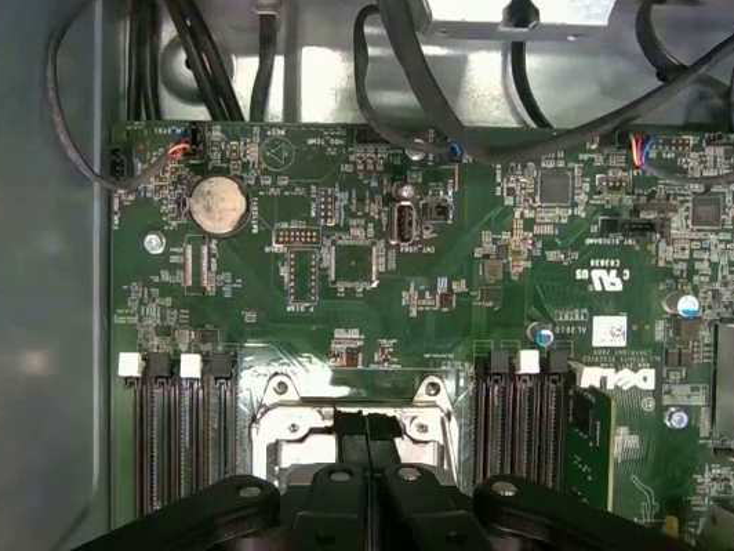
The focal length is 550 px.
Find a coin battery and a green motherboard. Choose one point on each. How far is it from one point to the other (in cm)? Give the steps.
Coin battery: at (217, 205), depth ≈ 19.4 cm
Green motherboard: at (473, 247), depth ≈ 20.3 cm
Offset in the image plane ≈ 9.4 cm
Depth offset = 20.3 − 19.4 = 0.9 cm
Distance = √(offset in the image plane² + depth offset²) = √(9.4² + 0.9²) = 9.4 cm
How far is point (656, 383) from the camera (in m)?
0.21
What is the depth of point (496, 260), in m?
0.20
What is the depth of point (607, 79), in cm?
21.6
